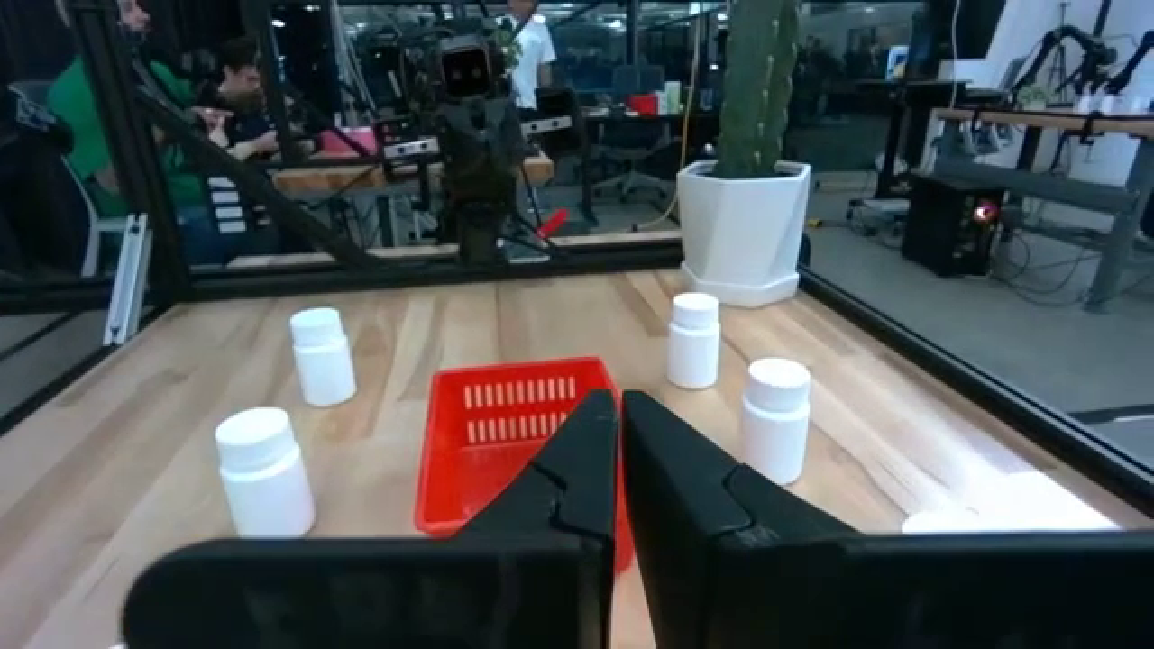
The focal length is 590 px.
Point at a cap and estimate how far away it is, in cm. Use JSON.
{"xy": [776, 388], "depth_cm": 33.9}
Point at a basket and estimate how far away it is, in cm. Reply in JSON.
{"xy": [498, 404], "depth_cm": 39.9}
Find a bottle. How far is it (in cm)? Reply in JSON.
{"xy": [262, 462], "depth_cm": 30.3}
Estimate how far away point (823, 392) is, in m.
0.465
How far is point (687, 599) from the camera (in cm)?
7.0
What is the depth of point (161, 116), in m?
0.611
